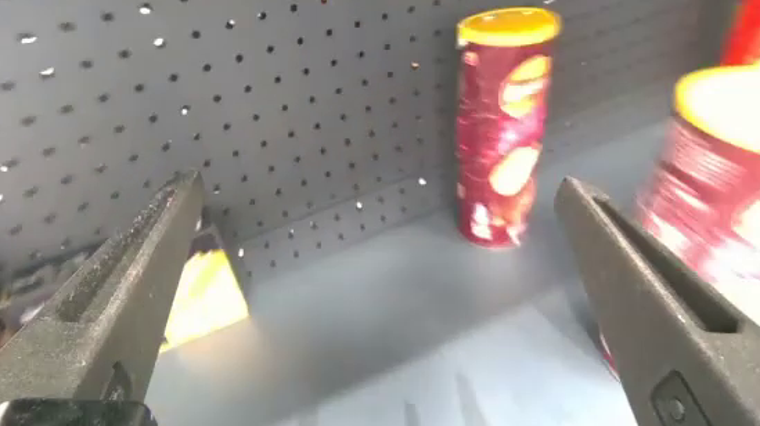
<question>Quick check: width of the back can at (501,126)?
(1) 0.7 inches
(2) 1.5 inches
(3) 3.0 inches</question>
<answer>3</answer>
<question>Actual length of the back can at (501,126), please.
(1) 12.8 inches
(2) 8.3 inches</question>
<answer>2</answer>
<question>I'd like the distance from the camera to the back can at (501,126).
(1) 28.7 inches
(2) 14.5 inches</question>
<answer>2</answer>
